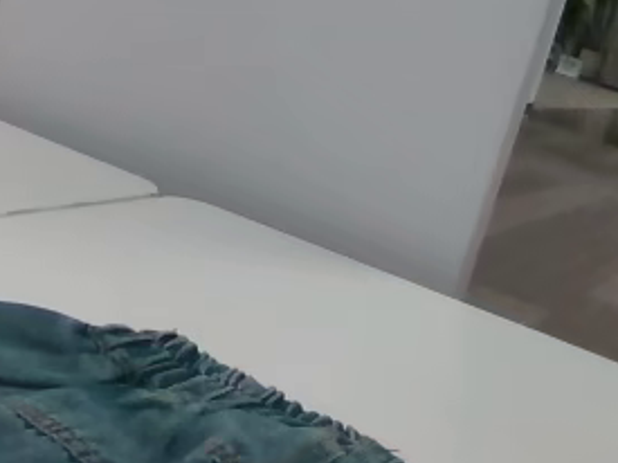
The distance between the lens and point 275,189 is 88 cm.
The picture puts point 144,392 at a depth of 45 cm.
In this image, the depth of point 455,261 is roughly 84 cm.
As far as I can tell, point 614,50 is 461 cm from the camera.
